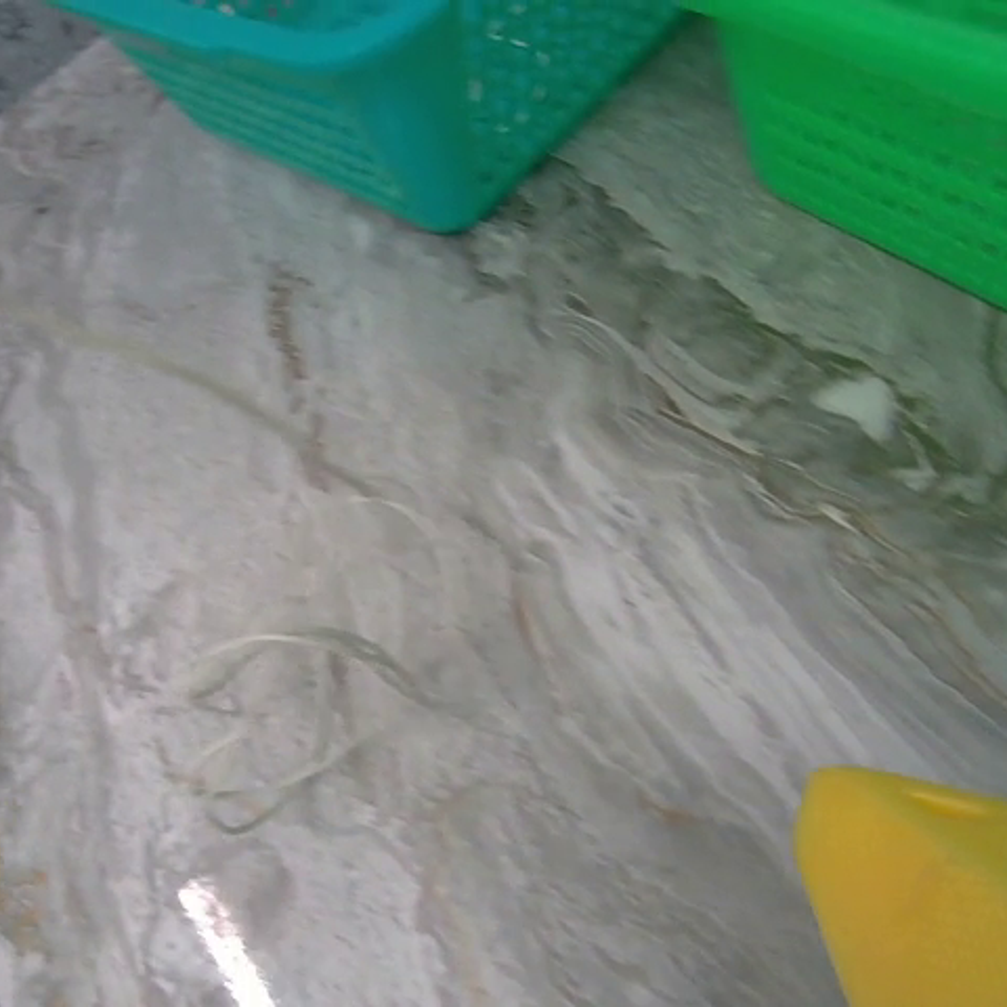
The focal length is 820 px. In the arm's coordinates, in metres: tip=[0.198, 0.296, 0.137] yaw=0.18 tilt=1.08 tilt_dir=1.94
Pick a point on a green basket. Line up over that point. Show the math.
Green basket: pixel (896, 116)
Going straight down, the gripper lands at: (566, 939)
Gap right in the image ≈ 0.113 m
Gap up in the image ≈ 0.160 m
Image right, in the arm's axes = (cos(yaw), sin(yaw)) = (cos(0.18), sin(0.18)) = (0.984, 0.179)
Image up, in the arm's axes = (-sin(yaw), cos(yaw)) = (-0.179, 0.984)
Move = gap right * image right + gap up * image up = 0.113 * (0.984, 0.179) + 0.160 * (-0.179, 0.984) = (0.083, 0.178) m
New position = tip + move = (0.198, 0.296) + (0.083, 0.178) = (0.281, 0.474) m
Distance to move = sqrt(0.083^2 + 0.178^2) = 0.196 m
Lined up already (within 0.02 m)? 0.196 >= 0.02, so no
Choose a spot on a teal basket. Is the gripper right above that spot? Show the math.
Teal basket: pixel (420, 105)
Going straight down, the gripper lands at: (566, 939)
Gap right in the image ≈ -0.001 m
Gap up in the image ≈ 0.221 m
Image right, in the arm's axes = (cos(yaw), sin(yaw)) = (cos(0.18), sin(0.18)) = (0.984, 0.179)
Image up, in the arm's axes = (-sin(yaw), cos(yaw)) = (-0.179, 0.984)
Move = gap right * image right + gap up * image up = -0.001 * (0.984, 0.179) + 0.221 * (-0.179, 0.984) = (-0.041, 0.217) m
New position = tip + move = (0.198, 0.296) + (-0.041, 0.217) = (0.157, 0.513) m
Distance to move = sqrt((-0.041)^2 + 0.217^2) = 0.221 m
Lined up (within 0.02 m)? 0.221 >= 0.02, so no
